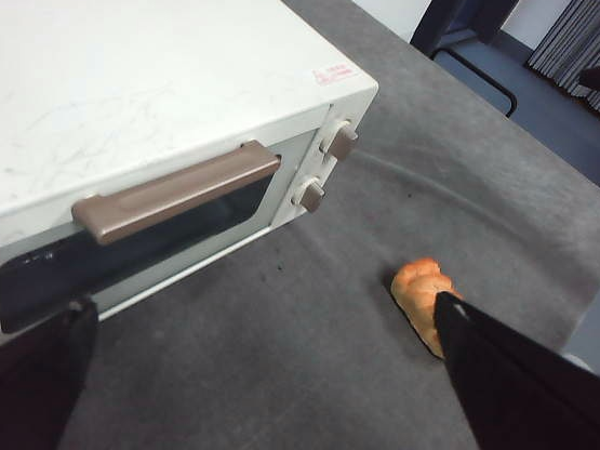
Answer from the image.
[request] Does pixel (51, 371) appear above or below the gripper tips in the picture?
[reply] Below
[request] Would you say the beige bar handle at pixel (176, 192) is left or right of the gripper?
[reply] Left
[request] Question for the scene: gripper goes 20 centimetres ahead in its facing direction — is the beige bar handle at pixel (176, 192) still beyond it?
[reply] No
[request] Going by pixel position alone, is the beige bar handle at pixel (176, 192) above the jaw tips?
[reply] Yes
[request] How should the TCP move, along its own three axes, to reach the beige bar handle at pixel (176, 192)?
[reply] 5.4 centimetres left; 2.9 centimetres down; 16.2 centimetres forward
